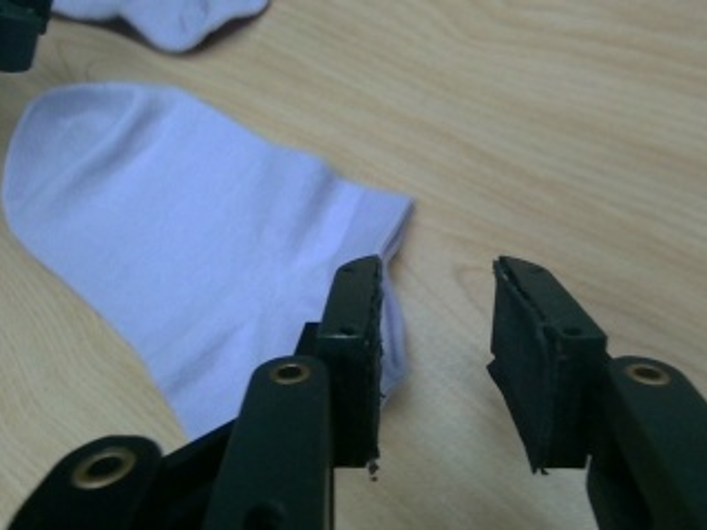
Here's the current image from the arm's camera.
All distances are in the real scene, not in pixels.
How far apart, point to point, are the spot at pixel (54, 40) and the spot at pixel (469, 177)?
Roughly 21.3 cm in a straight line.
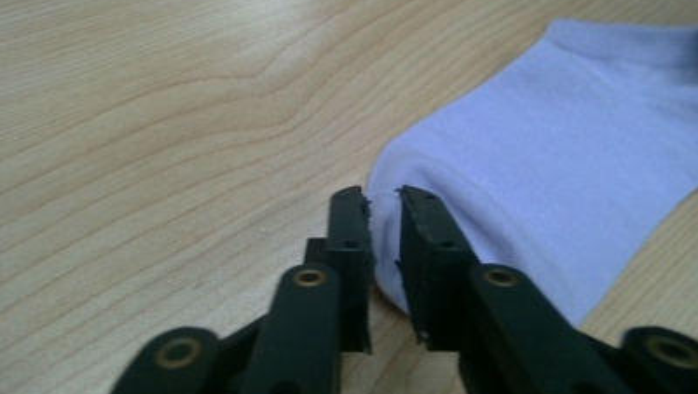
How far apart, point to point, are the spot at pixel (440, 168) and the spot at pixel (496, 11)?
Roughly 11.4 cm in a straight line.
